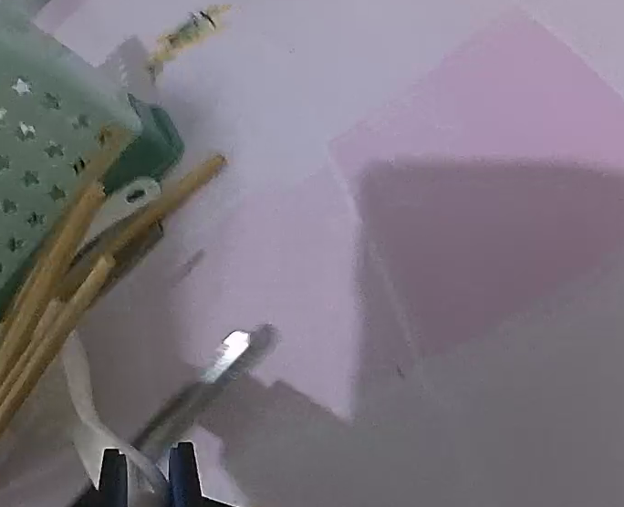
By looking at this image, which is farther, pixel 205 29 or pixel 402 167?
pixel 205 29

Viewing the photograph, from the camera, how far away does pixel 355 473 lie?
14.6cm

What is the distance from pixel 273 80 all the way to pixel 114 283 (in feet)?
0.387

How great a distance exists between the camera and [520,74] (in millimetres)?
174

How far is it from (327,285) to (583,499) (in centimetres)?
10.2

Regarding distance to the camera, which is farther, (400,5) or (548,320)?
(400,5)

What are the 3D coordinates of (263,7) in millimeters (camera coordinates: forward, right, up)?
(280, -18, 131)

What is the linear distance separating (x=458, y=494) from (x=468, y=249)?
0.067m

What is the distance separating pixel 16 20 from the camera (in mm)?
204

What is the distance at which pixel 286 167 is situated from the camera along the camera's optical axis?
216mm

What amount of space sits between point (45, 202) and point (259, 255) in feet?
0.378

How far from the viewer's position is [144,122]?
251 mm

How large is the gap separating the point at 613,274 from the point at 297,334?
99 millimetres

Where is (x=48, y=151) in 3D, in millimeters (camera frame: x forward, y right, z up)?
(230, -115, 49)

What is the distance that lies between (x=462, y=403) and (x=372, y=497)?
3.4 cm

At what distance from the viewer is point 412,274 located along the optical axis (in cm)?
16.6

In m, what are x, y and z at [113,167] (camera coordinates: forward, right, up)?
(0.246, -0.090, 0.041)

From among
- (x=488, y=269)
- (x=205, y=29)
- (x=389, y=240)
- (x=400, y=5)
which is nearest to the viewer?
(x=488, y=269)

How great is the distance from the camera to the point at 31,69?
20.0 cm

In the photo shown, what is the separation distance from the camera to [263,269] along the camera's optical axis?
0.199 metres

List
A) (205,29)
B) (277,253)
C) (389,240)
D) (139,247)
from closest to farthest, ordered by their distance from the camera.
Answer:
(389,240) → (277,253) → (139,247) → (205,29)

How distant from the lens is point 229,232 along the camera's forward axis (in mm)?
217

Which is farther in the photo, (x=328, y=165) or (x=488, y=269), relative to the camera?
(x=328, y=165)
